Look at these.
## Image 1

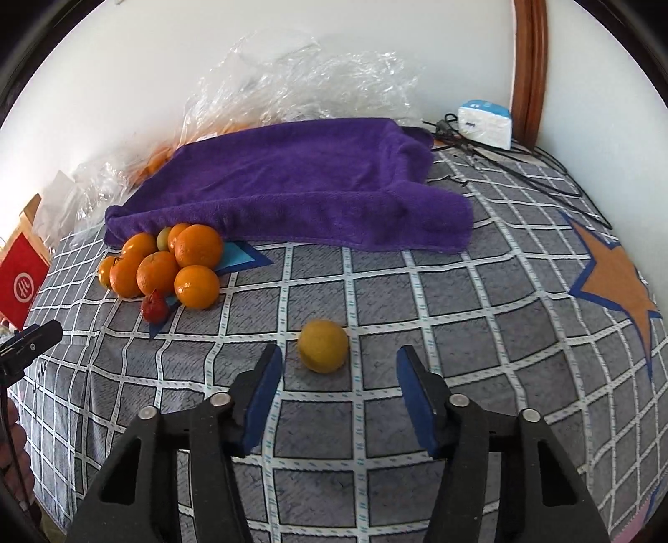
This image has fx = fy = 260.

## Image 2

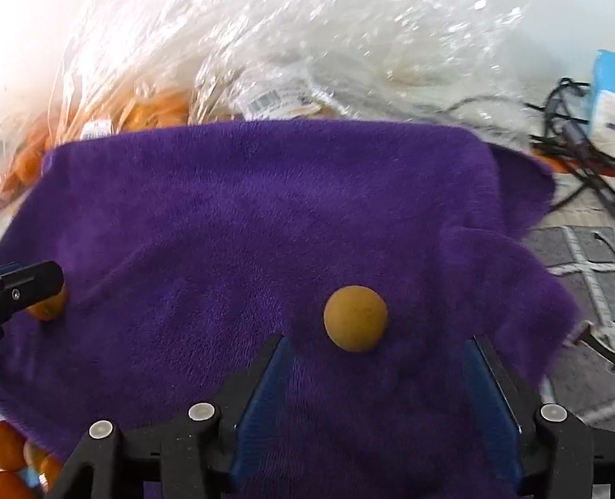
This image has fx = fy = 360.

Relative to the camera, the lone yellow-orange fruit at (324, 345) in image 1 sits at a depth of 12.4 cm.
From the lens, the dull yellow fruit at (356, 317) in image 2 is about 13.9 cm away.
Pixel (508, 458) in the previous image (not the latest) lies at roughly 5.2 cm from the camera.
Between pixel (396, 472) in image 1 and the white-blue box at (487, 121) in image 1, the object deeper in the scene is the white-blue box at (487, 121) in image 1.
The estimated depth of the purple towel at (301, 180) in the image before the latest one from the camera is 24.8 cm.
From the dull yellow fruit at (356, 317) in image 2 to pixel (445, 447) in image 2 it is 6.3 cm.
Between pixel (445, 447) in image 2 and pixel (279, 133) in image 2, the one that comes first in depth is pixel (445, 447) in image 2.
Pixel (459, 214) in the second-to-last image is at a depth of 15.4 cm.
